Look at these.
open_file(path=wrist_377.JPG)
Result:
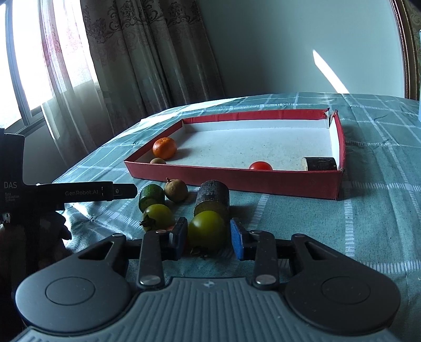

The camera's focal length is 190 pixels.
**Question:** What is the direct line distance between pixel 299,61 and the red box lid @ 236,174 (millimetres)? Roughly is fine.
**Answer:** 1063

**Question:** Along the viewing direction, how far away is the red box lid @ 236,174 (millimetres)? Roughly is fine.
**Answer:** 211

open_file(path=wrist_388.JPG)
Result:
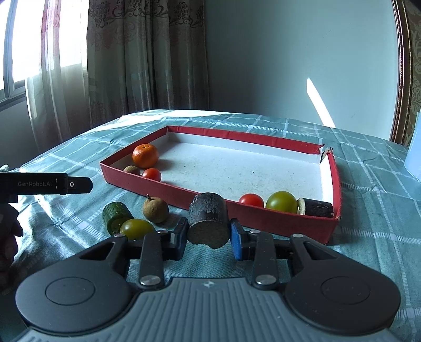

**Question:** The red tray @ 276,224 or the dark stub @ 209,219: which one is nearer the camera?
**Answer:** dark stub

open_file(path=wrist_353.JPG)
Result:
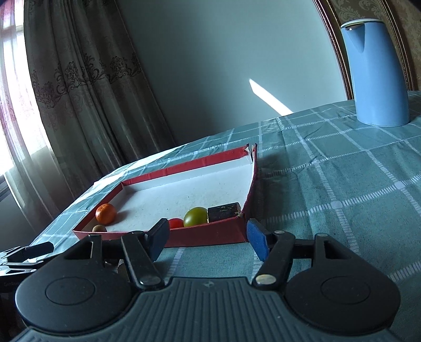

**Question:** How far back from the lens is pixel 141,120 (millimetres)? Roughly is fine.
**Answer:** 1287

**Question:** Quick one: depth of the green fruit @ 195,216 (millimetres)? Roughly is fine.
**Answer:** 219

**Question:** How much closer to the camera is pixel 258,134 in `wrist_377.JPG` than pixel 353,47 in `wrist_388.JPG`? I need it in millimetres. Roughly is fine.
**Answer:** 292

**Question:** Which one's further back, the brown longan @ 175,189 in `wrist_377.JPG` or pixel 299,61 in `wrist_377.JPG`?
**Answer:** pixel 299,61 in `wrist_377.JPG`

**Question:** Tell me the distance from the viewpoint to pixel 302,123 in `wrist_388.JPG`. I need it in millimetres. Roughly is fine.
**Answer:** 562

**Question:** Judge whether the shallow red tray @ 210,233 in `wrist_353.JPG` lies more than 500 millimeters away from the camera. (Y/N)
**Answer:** N

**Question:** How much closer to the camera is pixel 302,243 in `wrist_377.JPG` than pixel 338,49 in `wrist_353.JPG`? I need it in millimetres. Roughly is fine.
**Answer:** 535

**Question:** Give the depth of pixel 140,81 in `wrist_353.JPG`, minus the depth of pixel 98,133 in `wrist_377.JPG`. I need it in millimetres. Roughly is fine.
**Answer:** 392

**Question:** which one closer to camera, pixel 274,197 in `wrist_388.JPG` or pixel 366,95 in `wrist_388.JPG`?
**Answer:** pixel 274,197 in `wrist_388.JPG`

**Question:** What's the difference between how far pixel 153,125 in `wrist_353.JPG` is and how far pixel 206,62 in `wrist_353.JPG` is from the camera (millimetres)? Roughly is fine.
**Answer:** 319

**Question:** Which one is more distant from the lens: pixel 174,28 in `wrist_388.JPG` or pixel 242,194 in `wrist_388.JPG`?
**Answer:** pixel 174,28 in `wrist_388.JPG`

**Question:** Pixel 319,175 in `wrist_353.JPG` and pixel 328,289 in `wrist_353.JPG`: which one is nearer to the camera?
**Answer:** pixel 328,289 in `wrist_353.JPG`

